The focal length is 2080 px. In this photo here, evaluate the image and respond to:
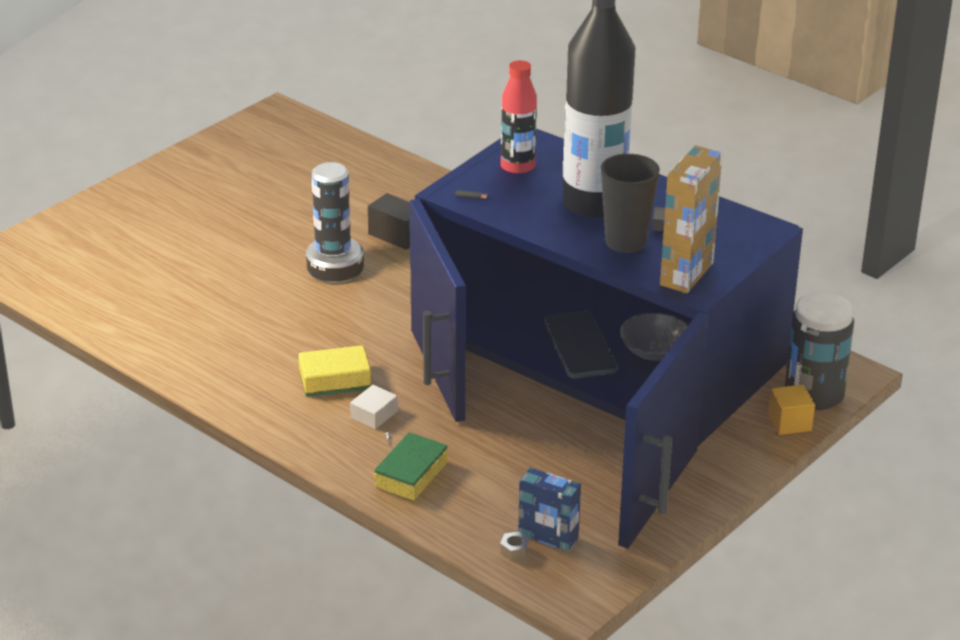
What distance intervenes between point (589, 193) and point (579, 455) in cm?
35.0

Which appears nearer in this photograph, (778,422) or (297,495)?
(778,422)

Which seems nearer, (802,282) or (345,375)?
(345,375)

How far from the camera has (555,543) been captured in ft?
8.47

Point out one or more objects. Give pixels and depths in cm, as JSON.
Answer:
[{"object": "can", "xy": [335, 265], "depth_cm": 304.4}, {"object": "nut", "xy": [512, 542], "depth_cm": 258.4}]

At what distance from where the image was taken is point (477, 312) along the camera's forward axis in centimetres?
297.3

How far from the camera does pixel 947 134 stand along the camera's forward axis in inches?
197.76

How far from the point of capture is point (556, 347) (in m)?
2.89

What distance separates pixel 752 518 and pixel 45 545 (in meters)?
1.29

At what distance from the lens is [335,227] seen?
3027 mm

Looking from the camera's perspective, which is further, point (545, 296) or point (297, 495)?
point (297, 495)

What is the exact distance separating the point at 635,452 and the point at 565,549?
0.563 feet

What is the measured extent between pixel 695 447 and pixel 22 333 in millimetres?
2010

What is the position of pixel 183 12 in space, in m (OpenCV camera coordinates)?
(-0.786, -0.815, 5.527)

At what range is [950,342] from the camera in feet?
14.14

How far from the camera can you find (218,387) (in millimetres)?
2853

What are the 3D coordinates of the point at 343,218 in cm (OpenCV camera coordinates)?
(-19.8, -14.7, 302.6)

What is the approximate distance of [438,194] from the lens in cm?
284.5
